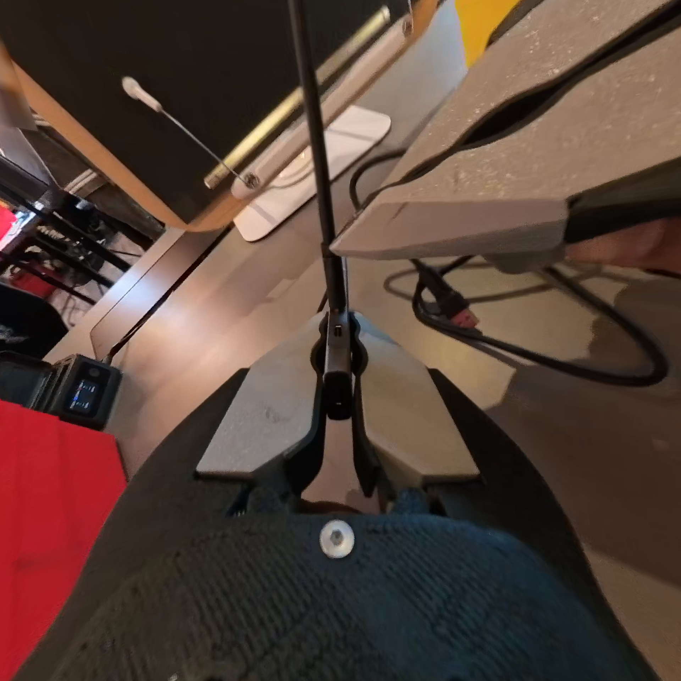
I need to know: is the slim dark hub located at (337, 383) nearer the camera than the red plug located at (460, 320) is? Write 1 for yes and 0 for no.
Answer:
1
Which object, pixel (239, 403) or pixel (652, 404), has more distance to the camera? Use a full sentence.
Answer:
In this photo, of pixel (239, 403) and pixel (652, 404), the more distant one is pixel (652, 404).
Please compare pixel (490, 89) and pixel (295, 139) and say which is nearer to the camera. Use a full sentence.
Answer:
Comparing how far pixel (490, 89) and pixel (295, 139) are from the camera, the nearer is pixel (490, 89).
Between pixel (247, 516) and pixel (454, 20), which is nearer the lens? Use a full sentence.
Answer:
Of pixel (454, 20) and pixel (247, 516), nearest the camera position is pixel (247, 516).
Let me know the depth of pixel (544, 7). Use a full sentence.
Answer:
From the viewpoint of this photo, pixel (544, 7) is 0.068 m away.
